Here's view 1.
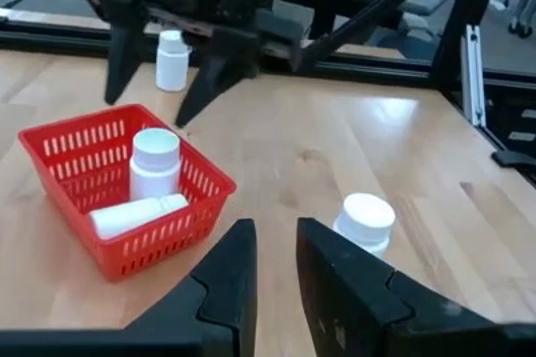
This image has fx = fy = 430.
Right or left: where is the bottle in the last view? Left
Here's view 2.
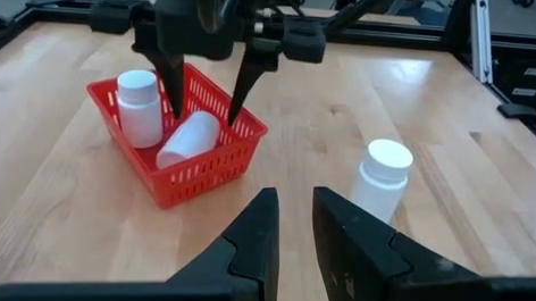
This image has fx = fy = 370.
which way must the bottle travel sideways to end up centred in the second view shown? Left
